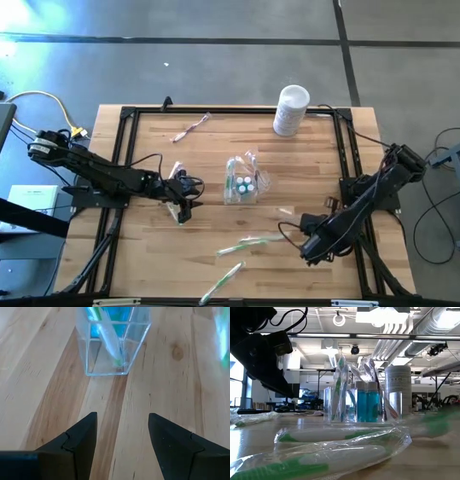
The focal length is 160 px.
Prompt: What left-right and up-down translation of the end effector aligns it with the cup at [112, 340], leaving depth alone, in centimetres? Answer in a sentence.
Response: Centering the claw on the cup at [112, 340] means moving it 0.6 cm left and 5.3 cm up.

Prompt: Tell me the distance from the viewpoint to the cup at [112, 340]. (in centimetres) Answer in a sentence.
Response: The cup at [112, 340] appears at a camera distance of 16.5 cm.

